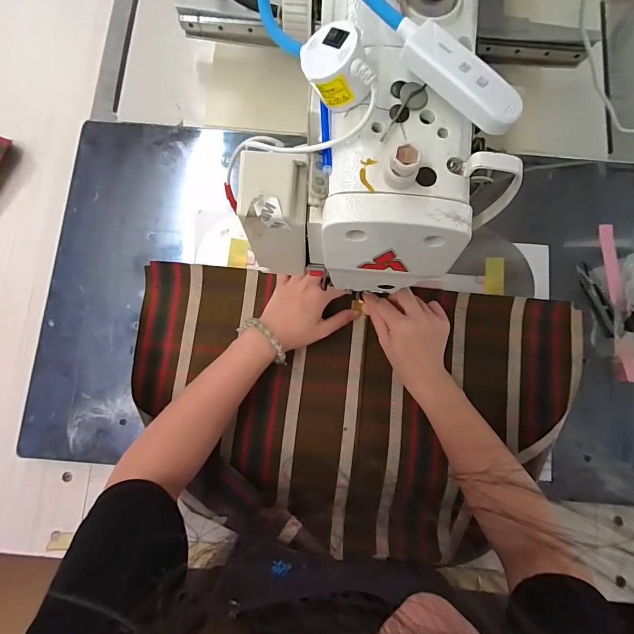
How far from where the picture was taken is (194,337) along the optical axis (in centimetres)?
45.9

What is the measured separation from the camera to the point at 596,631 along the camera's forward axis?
34.0 cm

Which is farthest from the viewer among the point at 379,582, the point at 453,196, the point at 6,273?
the point at 6,273

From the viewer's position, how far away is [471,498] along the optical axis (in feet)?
1.311

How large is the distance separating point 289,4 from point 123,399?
1.463 feet

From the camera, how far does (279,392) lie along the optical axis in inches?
17.64

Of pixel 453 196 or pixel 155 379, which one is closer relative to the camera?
pixel 453 196

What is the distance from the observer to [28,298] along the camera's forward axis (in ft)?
1.589

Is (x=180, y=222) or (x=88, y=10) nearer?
(x=180, y=222)

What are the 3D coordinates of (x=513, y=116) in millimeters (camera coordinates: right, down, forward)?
(111, -114, 206)

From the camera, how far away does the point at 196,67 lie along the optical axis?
529 mm

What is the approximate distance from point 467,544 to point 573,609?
105 mm

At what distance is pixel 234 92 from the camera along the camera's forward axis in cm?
53.0

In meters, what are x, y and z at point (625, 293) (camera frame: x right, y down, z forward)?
(0.392, -0.029, 0.461)

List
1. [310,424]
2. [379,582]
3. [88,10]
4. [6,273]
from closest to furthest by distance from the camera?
1. [379,582]
2. [310,424]
3. [6,273]
4. [88,10]

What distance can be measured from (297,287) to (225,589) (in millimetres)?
298

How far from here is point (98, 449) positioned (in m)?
0.436

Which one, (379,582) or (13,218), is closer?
(379,582)

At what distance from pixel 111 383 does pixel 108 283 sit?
0.423ft

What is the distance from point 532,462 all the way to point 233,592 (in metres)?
0.353

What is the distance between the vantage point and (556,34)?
0.467 m

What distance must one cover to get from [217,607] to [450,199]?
0.335 m

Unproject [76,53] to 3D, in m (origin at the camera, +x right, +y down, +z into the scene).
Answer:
(-0.374, -0.409, 0.565)
